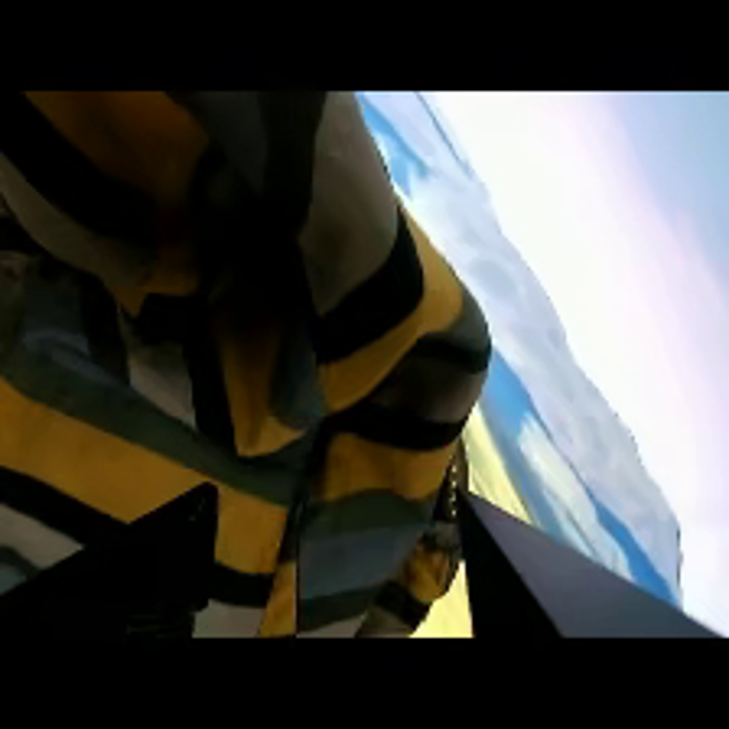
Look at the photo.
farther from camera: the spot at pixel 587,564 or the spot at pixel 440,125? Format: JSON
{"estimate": "spot at pixel 440,125"}

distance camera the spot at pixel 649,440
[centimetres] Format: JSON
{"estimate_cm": 44.9}

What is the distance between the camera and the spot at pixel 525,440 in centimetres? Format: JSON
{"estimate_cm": 42.9}

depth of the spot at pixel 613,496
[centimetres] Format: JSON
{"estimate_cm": 44.0}

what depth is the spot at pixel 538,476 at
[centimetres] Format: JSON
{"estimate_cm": 42.8}

